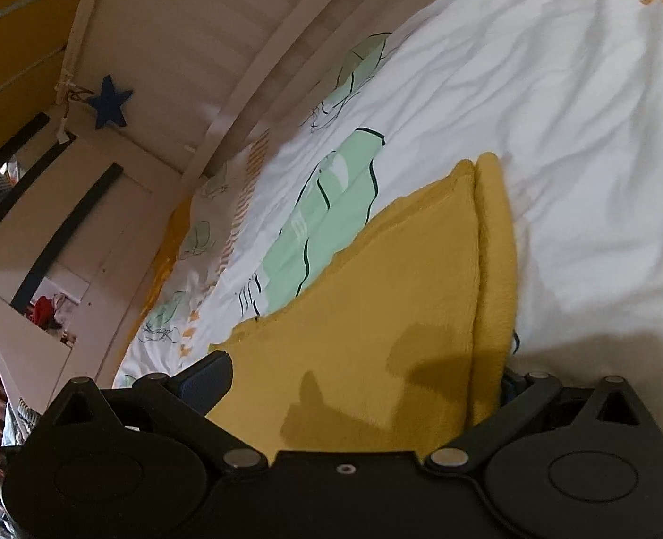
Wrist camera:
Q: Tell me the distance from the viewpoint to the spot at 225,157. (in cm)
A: That's 120.6 centimetres.
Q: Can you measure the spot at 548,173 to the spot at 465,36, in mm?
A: The distance is about 241 millimetres.
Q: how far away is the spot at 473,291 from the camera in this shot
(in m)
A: 0.119 metres from the camera.
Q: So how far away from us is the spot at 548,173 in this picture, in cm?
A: The depth is 12.7 centimetres.
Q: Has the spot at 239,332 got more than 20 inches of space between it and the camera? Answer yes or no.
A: no
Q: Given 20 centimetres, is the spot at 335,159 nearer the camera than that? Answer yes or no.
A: no
